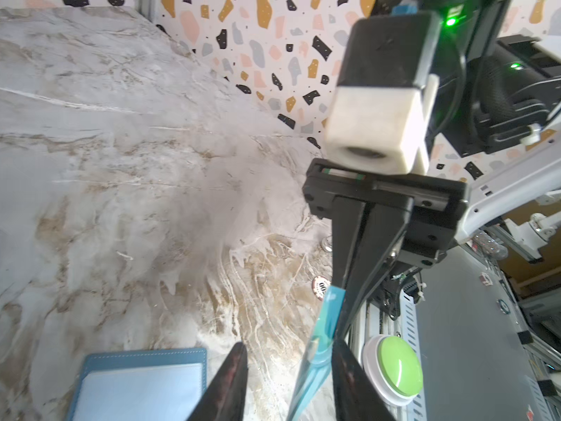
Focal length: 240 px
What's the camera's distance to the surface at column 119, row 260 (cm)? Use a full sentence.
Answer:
The distance between the camera and the surface at column 119, row 260 comes out to 26.7 centimeters.
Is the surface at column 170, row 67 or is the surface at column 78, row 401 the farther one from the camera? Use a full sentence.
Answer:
For the surface at column 170, row 67 versus the surface at column 78, row 401, the deeper object is the surface at column 170, row 67.
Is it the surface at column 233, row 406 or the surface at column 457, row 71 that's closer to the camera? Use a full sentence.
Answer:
Of the surface at column 233, row 406 and the surface at column 457, row 71, the camera is closer to the surface at column 233, row 406.
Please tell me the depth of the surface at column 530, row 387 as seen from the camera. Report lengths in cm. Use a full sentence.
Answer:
Looking through the camera, the surface at column 530, row 387 is about 48.6 centimeters away.
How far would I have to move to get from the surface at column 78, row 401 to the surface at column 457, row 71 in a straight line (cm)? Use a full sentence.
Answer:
Measured in 3D, the distance from the surface at column 78, row 401 to the surface at column 457, row 71 is 36.0 centimeters.
